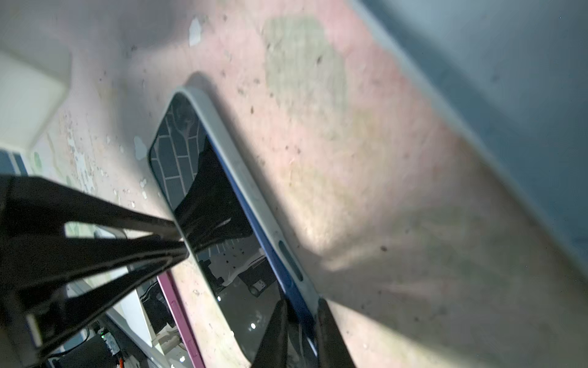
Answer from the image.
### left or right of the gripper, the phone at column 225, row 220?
left

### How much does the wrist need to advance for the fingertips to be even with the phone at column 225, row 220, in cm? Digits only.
3.5

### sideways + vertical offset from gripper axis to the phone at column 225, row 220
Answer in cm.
left: 3.9; up: 2.3

